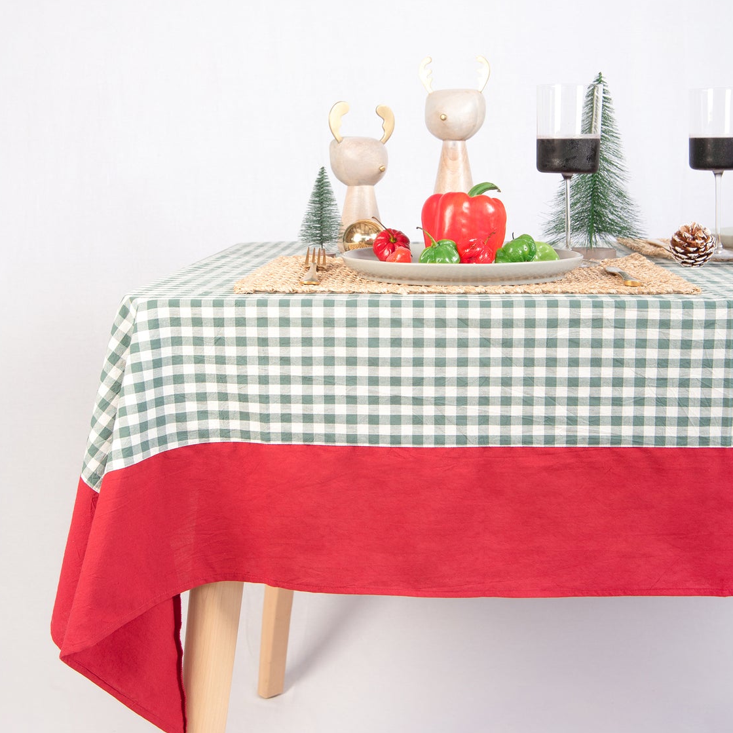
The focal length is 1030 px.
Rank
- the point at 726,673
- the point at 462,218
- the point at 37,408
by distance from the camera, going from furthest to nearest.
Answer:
the point at 37,408 > the point at 726,673 > the point at 462,218

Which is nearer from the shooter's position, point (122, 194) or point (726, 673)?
point (726, 673)

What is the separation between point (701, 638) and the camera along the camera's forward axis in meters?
2.17

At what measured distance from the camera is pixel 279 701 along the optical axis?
1975 millimetres

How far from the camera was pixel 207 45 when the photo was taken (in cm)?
307

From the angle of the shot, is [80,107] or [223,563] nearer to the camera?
[223,563]

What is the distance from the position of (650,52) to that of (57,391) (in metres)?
1.97

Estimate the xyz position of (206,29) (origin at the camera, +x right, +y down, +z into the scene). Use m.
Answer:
(-0.47, -0.99, 3.07)

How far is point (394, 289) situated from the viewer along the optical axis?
1.26m

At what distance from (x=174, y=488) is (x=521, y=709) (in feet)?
3.26

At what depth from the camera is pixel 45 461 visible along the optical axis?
9.38ft

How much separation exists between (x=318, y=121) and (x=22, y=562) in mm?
1496

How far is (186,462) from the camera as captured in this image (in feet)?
4.11

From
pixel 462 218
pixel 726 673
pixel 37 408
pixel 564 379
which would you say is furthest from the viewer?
pixel 37 408

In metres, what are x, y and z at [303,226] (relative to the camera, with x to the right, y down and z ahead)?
(-0.11, -0.24, 1.78)

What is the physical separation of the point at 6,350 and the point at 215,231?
72cm

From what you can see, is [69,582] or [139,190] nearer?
[69,582]

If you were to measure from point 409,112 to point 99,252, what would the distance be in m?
1.02

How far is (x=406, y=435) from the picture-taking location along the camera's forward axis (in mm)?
1227

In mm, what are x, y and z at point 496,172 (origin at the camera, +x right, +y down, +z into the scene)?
(388, -576, 3064)

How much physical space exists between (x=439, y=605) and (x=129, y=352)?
4.38 feet

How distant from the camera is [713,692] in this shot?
1.96 metres

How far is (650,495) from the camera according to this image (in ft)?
3.99
